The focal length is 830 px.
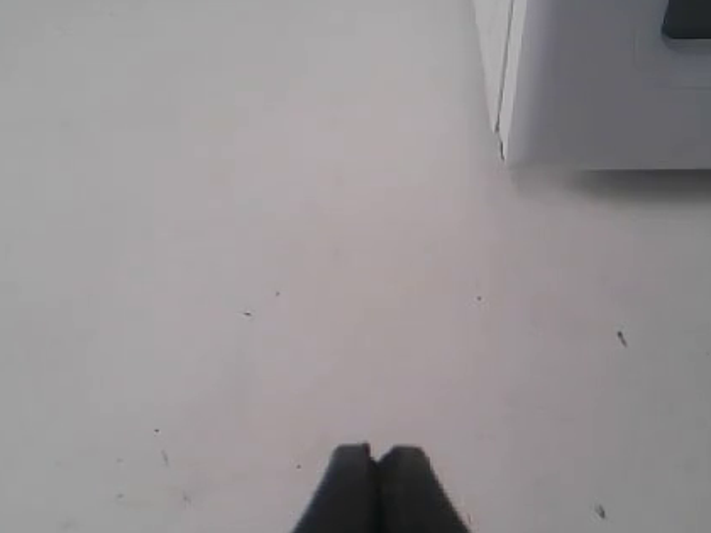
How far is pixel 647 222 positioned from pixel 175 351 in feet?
0.66

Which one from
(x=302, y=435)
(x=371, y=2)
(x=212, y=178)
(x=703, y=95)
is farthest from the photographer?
(x=371, y=2)

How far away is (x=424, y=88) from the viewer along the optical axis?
437 mm

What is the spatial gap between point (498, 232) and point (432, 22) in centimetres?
19.4

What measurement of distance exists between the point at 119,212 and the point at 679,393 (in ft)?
0.78

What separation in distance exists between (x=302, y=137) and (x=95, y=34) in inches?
6.44

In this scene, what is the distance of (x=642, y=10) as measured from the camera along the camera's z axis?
28.9 centimetres

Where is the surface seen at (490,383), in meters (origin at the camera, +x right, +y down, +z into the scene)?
(0.046, 0.040, 0.286)

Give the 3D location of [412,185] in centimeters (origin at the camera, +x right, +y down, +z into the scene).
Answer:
(2.6, -3.7, 37.5)

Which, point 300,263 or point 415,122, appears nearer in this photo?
point 300,263

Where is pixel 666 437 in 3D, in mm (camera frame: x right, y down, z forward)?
(100, 55, 266)

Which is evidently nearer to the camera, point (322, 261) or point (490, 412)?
point (490, 412)

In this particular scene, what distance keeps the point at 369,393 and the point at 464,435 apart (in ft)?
0.12

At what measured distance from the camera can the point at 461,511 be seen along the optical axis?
9.72 inches

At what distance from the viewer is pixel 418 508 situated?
96mm

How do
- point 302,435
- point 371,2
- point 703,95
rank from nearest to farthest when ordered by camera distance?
point 302,435 < point 703,95 < point 371,2

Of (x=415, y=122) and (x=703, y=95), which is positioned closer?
(x=703, y=95)

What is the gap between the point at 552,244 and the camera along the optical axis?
34.0 centimetres

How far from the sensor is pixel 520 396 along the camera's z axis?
0.921 ft

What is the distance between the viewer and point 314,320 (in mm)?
310

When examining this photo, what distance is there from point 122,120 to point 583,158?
22.6 centimetres

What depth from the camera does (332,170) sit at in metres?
0.39

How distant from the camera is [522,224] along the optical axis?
352 millimetres
